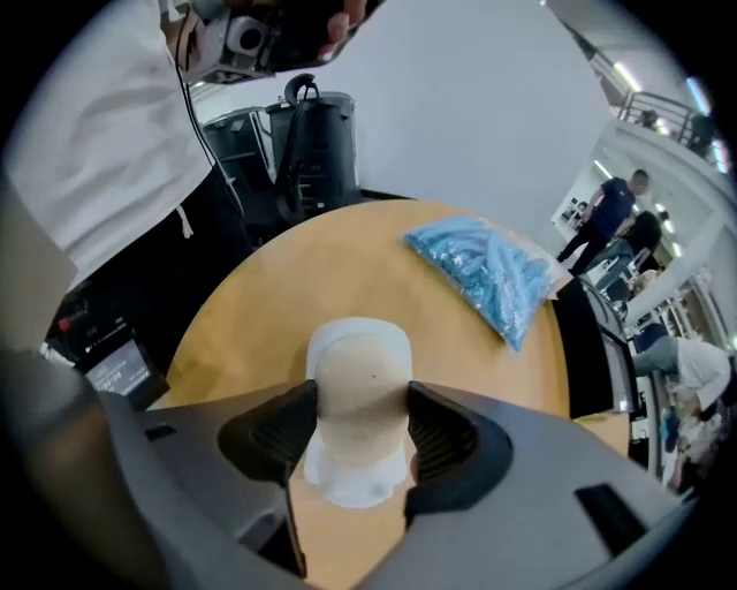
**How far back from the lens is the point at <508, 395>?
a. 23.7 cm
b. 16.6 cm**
b. 16.6 cm

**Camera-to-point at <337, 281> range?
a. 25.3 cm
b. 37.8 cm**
a. 25.3 cm

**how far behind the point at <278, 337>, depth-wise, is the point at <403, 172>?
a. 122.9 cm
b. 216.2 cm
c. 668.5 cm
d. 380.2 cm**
a. 122.9 cm

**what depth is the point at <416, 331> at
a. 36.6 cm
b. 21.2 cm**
b. 21.2 cm

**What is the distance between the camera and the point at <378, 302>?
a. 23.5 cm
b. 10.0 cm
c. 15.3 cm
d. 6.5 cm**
a. 23.5 cm

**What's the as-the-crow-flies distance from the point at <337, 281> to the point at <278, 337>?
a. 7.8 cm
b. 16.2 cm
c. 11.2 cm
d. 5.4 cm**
c. 11.2 cm

